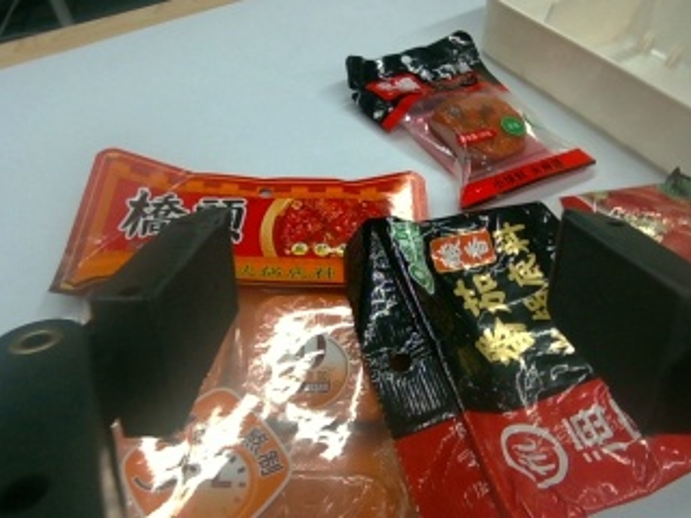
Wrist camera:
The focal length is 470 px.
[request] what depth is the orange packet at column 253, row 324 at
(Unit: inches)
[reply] 8.3 in
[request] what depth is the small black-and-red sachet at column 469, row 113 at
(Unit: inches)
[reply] 11.9 in
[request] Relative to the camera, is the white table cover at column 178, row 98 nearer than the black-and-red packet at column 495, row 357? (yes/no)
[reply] No
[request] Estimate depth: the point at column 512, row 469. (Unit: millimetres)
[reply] 170 mm
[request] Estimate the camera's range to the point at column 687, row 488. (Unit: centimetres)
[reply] 18.6 cm
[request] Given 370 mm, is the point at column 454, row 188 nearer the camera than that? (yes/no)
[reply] Yes
